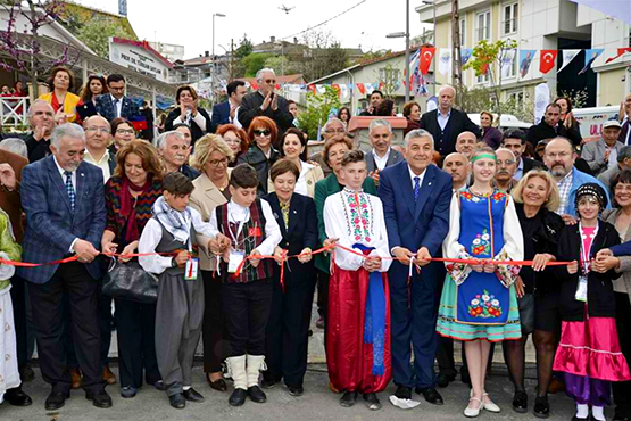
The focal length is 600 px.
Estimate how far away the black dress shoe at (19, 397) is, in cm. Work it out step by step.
Edge pixels: (3, 398), (31, 398)
Physical size parallel to the image plane ≈ 22.1 cm
Apparent size = 31 - 3 = 28 px
Distance = focal length * physical size / apparent size = 600 * 22.1 / 28 = 473.6 cm
